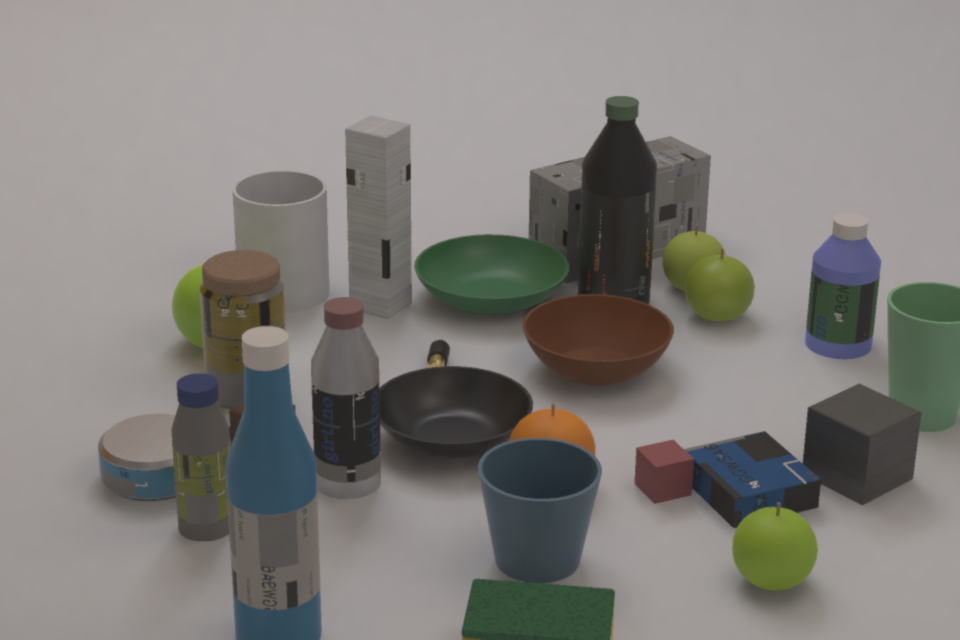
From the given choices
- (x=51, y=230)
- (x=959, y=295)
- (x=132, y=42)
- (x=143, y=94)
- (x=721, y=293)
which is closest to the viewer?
(x=959, y=295)

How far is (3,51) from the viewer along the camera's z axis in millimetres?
2479

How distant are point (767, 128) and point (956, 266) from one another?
1.333 feet

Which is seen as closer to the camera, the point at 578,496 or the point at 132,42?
the point at 578,496

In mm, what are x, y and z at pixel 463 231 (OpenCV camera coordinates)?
(-17, -90, 1974)

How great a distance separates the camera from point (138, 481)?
1488 mm

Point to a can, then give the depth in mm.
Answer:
[139, 458], 1489 mm

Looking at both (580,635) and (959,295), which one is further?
(959,295)

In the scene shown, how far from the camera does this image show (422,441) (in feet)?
4.993

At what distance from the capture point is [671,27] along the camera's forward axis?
8.507 feet

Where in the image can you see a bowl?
(452, 410)

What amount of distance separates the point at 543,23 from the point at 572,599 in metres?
1.417

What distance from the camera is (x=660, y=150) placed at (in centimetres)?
191.6

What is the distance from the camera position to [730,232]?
1977 millimetres

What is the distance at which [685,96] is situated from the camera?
7.700 ft

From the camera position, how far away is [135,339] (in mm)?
1749

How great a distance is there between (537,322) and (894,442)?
0.358 meters

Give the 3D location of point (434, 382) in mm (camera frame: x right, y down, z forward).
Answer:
(-38, 53, 1631)

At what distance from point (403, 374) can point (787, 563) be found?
40.1 centimetres
